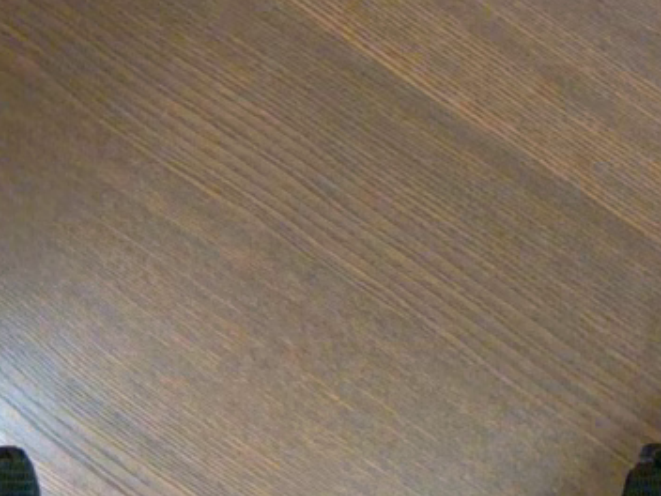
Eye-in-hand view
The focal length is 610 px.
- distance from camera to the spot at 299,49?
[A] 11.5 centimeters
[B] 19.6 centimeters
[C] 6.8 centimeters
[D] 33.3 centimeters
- D
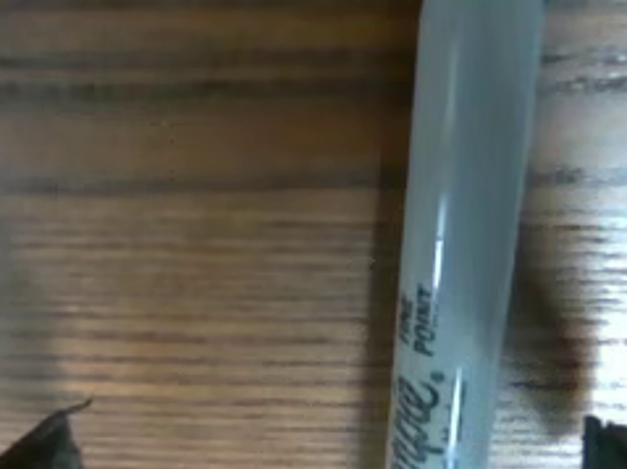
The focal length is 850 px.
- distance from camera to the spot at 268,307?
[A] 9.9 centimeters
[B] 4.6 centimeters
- A
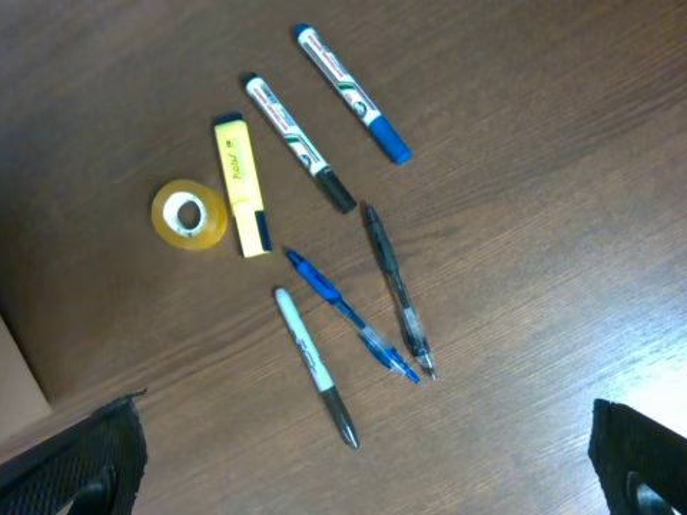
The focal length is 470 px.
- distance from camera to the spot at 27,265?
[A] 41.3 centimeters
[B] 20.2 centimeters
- A
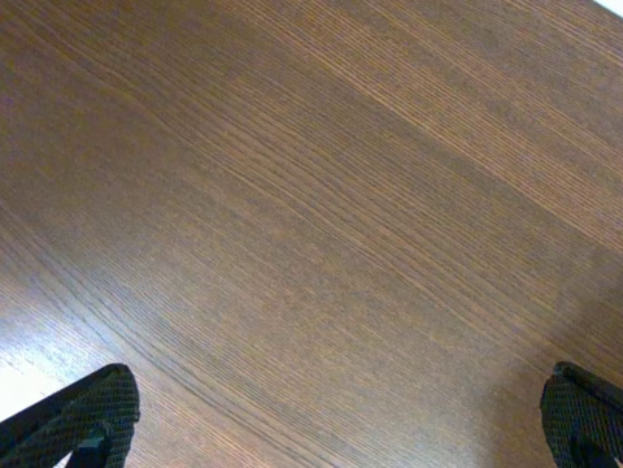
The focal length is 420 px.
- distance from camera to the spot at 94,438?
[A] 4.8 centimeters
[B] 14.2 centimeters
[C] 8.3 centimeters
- C
